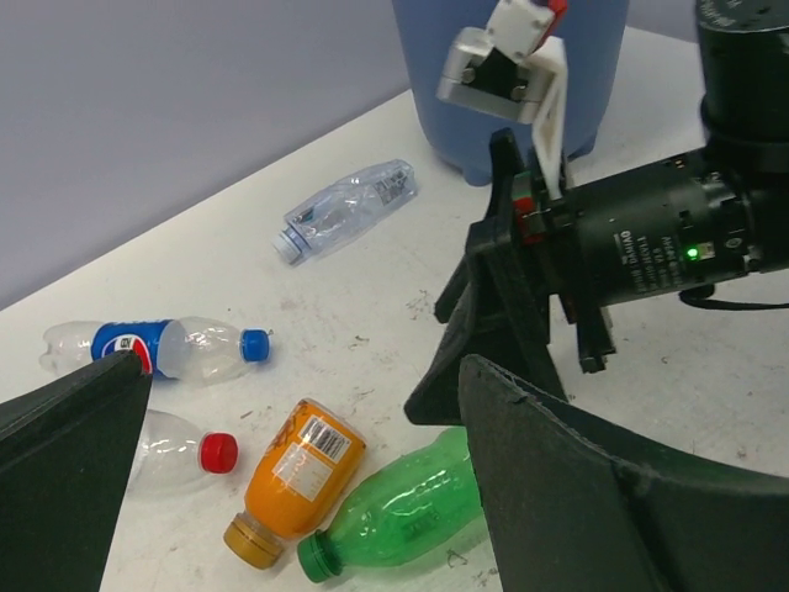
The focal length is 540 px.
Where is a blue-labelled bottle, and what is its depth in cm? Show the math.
Location: (191, 348)
Edges: (153, 374), (156, 321)
Size in the image = sqrt((156 - 153)^2 + (374 - 321)^2) = 53 px
Physical size: about 5.0 cm
Distance from the camera = focal length * physical size / size in the image = 540 * 5.0 / 53 = 50.9 cm
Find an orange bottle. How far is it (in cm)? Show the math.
Location: (314, 453)
Edges: (244, 560), (339, 418)
Size in the image = sqrt((339 - 244)^2 + (560 - 418)^2) = 171 px
Physical size: about 11.8 cm
Distance from the camera = focal length * physical size / size in the image = 540 * 11.8 / 171 = 37.3 cm
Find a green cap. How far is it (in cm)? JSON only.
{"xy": [322, 566], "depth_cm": 35.5}
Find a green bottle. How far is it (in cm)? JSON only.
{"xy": [413, 505], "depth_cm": 35.1}
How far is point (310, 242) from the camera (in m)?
0.594
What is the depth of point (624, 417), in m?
0.393
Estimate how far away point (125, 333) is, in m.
0.516
